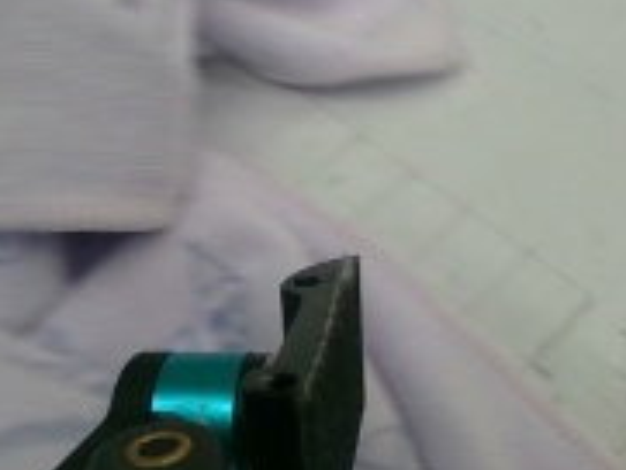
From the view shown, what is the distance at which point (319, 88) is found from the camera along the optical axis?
22.6 centimetres

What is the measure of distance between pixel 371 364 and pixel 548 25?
0.130 m

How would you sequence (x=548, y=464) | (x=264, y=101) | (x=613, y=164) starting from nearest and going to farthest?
(x=548, y=464)
(x=613, y=164)
(x=264, y=101)

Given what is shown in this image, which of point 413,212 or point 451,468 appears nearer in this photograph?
point 451,468

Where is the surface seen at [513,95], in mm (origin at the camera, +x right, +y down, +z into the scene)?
(59, -41, 216)

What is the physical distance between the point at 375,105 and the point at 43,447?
12.4 centimetres

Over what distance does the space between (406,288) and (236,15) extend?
0.101 meters

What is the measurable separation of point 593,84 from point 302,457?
17.9 centimetres

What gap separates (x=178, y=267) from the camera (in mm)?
188

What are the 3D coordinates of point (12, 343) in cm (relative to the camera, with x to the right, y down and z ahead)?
(-6.8, 2.5, 18.3)

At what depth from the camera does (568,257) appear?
0.181 metres

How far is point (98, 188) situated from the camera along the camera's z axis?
0.180 metres

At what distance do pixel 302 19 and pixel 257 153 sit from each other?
50 millimetres

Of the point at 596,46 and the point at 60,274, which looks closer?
the point at 60,274

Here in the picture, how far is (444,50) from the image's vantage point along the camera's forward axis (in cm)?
23.0

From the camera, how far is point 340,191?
0.201 metres

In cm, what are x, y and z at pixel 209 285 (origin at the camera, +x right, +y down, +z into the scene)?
(-2.4, 1.2, 18.6)

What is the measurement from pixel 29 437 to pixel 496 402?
0.098 metres

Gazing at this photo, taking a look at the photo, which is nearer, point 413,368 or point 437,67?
point 413,368

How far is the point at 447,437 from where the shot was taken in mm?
157

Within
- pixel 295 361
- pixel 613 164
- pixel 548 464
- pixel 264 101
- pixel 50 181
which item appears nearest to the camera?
pixel 295 361

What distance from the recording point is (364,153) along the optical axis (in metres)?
0.208

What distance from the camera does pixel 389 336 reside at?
0.569 ft
